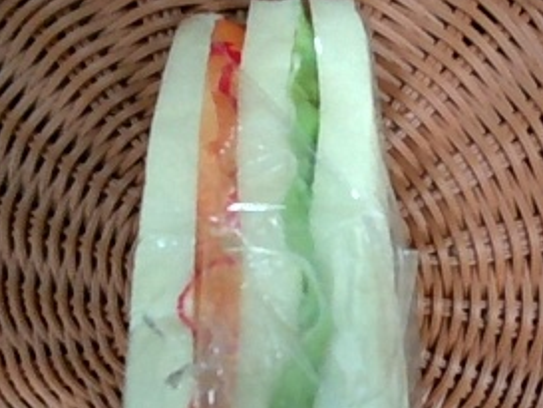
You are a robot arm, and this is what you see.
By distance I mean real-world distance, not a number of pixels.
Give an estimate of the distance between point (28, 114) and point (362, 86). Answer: Approximately 10.6 cm
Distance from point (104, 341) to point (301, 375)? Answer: Approximately 10.5 cm
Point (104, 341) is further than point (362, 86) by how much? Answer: Approximately 6.6 cm
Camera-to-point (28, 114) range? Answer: Approximately 22.8 cm
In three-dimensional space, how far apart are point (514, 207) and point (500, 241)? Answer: Approximately 1.0 cm
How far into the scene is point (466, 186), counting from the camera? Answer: Approximately 20.8 cm
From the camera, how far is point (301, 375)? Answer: Approximately 14.3 cm
